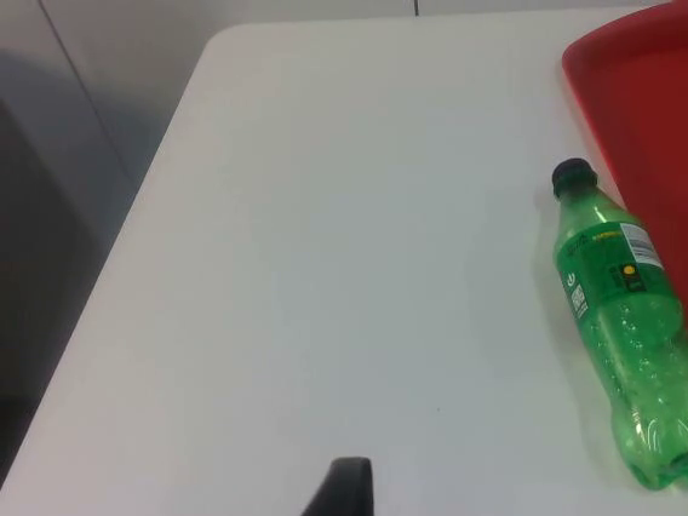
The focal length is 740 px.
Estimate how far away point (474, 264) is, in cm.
53.1
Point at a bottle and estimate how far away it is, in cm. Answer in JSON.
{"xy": [674, 424], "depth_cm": 39.2}
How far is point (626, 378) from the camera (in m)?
0.415
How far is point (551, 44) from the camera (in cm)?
69.7
